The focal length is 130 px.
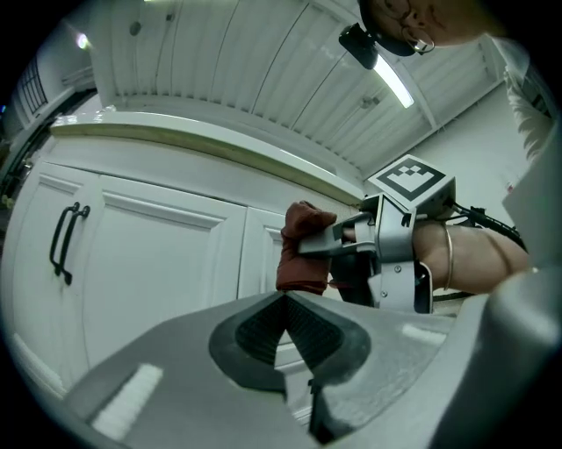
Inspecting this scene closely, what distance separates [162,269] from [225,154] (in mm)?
227

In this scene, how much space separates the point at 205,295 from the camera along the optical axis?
0.153 meters

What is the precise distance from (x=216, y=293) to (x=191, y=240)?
8.4cm

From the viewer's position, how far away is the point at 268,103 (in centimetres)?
162.4

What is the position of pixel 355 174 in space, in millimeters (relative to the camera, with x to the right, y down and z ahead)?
(1619, -1121, 2621)

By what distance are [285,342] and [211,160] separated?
1.145 feet

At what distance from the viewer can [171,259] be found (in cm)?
15.0

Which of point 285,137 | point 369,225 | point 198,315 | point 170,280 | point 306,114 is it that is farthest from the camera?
point 285,137

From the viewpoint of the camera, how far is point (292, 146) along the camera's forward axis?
208.1 centimetres

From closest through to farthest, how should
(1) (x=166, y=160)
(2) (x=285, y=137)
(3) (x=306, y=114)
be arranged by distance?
(1) (x=166, y=160) < (3) (x=306, y=114) < (2) (x=285, y=137)

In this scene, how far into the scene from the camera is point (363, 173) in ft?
8.694

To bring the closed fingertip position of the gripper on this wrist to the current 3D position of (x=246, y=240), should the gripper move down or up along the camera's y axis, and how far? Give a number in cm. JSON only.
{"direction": "up", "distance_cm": 2.9}

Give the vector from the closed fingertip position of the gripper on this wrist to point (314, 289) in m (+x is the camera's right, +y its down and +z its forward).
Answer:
(0.031, 0.025, 0.038)

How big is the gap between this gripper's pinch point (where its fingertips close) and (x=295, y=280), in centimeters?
4.4

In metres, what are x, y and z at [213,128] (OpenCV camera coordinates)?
(-0.134, -0.190, 0.208)

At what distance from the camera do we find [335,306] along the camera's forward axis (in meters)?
0.076

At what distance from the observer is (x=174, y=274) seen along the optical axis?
0.145m

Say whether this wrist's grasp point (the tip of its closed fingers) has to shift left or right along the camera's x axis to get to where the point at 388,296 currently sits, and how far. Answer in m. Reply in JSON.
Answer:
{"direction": "right", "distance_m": 0.079}

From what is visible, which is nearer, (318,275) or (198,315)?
(198,315)

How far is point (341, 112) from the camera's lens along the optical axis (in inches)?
63.74

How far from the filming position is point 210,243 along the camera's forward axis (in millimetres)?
181

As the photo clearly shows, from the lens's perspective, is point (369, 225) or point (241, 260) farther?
point (241, 260)

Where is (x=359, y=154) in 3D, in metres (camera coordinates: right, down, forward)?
(1.604, -1.468, 2.328)

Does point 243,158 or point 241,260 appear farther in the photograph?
point 243,158

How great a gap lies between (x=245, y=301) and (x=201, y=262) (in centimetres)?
11.8

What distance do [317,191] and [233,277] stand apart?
0.907 feet

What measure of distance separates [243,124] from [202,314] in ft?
8.066
